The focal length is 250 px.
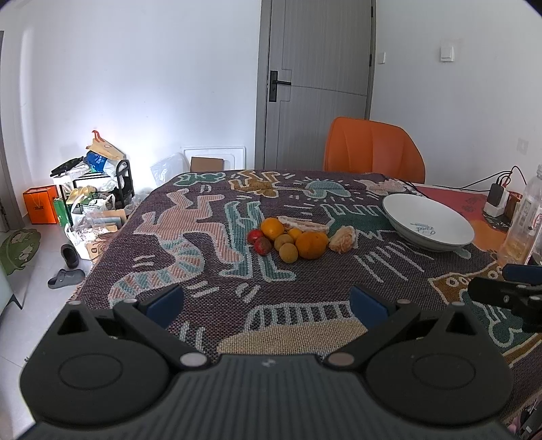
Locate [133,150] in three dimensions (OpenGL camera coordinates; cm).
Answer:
(-103.1, 59.0, -167.6)

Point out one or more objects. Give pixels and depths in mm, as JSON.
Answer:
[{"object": "patterned cloth", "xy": [210, 257], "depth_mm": 341}]

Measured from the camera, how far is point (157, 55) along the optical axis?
135.7cm

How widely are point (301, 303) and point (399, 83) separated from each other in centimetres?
162.9

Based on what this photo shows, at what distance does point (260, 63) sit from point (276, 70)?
12.7 centimetres

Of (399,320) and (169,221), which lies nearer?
(399,320)

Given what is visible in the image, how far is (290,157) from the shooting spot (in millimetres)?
1853

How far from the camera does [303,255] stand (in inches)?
13.54

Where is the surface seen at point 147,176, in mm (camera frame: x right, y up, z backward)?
(-940, 398, -1787)

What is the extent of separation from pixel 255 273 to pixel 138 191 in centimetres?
185.4

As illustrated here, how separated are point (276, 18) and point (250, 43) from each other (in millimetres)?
279

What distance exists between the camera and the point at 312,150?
184.2cm

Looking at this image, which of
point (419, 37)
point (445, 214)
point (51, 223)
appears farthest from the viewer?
point (51, 223)

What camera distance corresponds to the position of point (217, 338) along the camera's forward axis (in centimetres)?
22.7

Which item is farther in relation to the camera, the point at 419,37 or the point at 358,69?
the point at 358,69

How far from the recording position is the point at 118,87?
1.418 metres

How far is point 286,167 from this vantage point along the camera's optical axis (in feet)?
6.186

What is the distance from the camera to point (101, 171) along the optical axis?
4.853 ft
